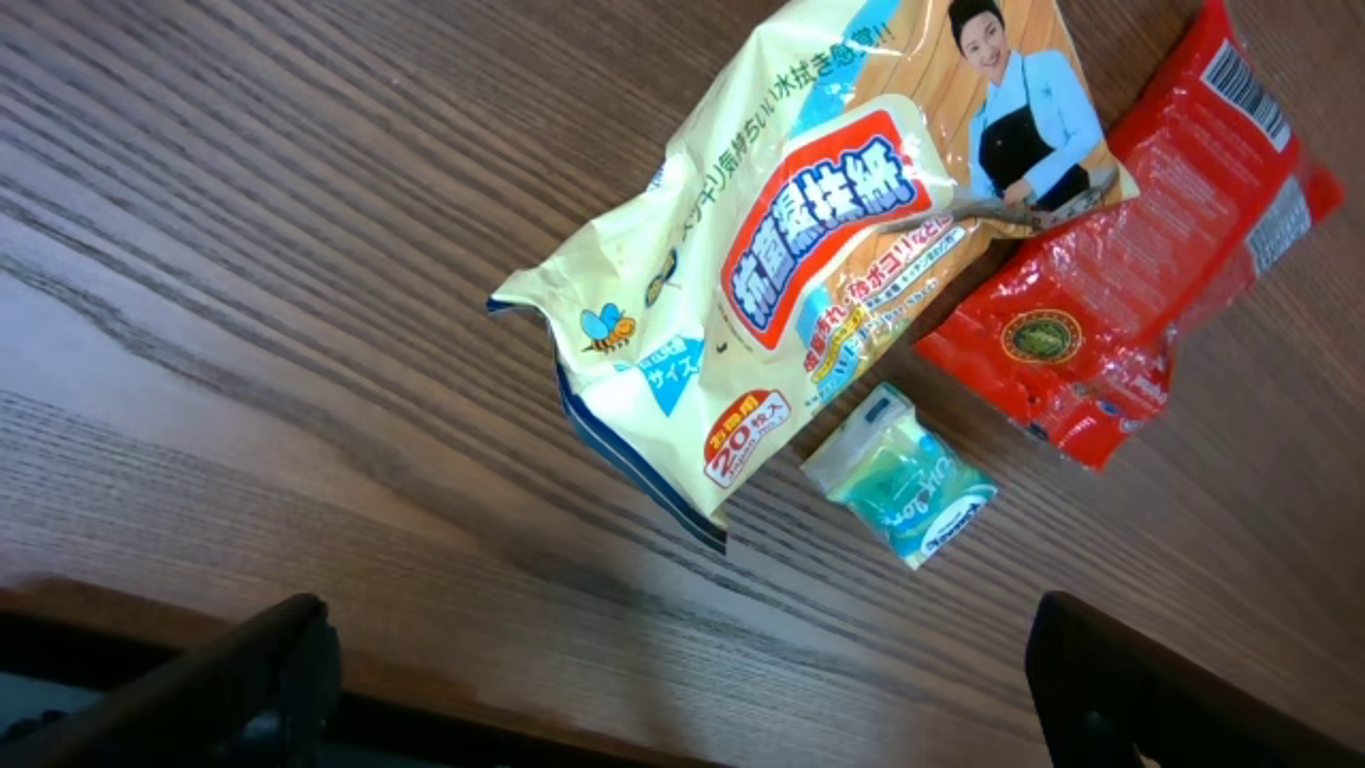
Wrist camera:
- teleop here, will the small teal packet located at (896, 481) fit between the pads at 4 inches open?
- Yes.
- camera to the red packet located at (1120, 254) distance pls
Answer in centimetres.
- Approximately 25.6 centimetres.
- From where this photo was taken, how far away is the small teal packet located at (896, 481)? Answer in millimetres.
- Approximately 274 millimetres.
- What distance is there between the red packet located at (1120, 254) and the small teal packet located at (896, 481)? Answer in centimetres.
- Approximately 11.8 centimetres.
